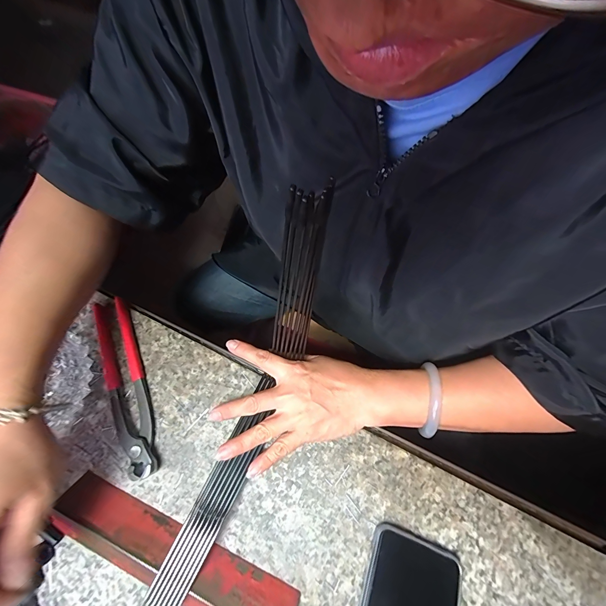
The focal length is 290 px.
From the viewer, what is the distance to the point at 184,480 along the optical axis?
0.925ft

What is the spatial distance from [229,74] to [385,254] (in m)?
0.175

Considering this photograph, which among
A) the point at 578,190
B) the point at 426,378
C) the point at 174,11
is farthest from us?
the point at 426,378

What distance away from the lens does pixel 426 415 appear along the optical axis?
0.263 meters

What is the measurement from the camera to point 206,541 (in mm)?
244

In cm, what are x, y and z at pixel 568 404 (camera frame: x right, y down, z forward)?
(21.2, 8.1, 23.1)

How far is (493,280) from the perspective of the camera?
207mm

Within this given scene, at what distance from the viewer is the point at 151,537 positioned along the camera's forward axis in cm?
25.4

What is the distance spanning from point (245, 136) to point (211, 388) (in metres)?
0.247

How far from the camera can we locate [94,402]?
1.021 ft

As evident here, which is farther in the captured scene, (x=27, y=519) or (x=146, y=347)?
(x=146, y=347)

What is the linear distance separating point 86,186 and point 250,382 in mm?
236

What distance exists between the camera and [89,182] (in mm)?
248

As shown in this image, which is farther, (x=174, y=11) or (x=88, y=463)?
(x=88, y=463)

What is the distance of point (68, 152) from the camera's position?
237 millimetres

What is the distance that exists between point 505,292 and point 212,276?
47.5 centimetres

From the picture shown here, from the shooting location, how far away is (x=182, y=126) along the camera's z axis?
0.781 ft

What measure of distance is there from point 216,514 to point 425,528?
0.619 ft

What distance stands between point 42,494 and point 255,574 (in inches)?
7.14

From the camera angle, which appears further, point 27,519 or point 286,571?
point 286,571

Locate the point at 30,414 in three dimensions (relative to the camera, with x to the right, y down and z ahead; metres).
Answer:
(-0.190, 0.078, 0.201)

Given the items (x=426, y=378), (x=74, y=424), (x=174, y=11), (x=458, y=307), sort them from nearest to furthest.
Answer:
(x=174, y=11), (x=458, y=307), (x=426, y=378), (x=74, y=424)

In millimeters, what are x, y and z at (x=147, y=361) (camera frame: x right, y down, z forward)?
(-176, 67, 325)
